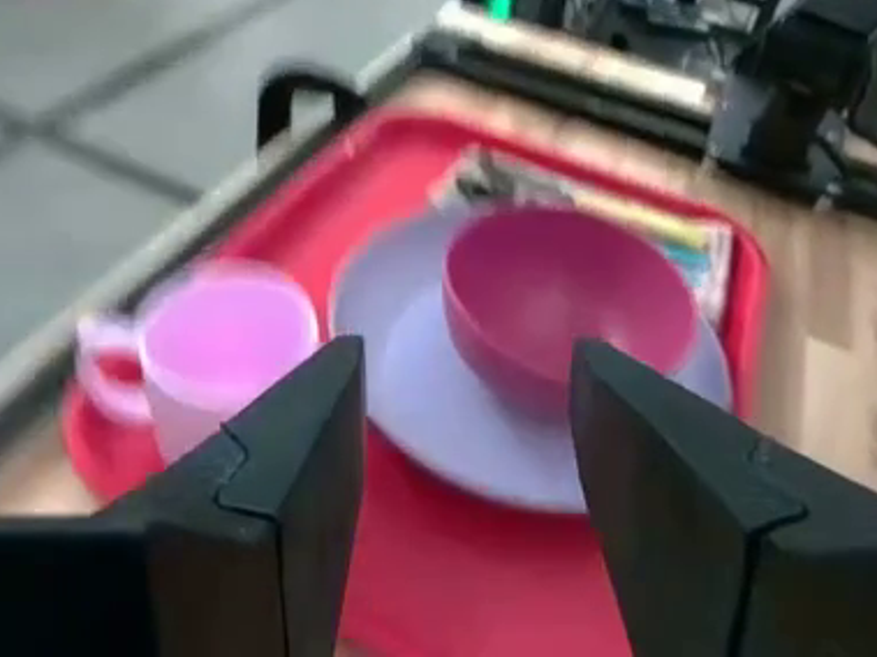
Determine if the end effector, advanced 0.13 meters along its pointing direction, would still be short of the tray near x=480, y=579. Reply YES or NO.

YES

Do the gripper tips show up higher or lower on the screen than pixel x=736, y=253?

lower

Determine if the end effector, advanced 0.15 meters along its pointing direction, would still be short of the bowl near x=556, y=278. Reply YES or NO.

YES

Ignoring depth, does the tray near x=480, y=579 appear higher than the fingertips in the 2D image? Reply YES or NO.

NO

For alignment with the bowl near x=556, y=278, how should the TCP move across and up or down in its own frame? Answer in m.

0.09 right and 0.13 down

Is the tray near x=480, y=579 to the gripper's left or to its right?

right

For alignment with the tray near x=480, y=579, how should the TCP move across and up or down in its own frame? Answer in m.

0.02 right and 0.23 down

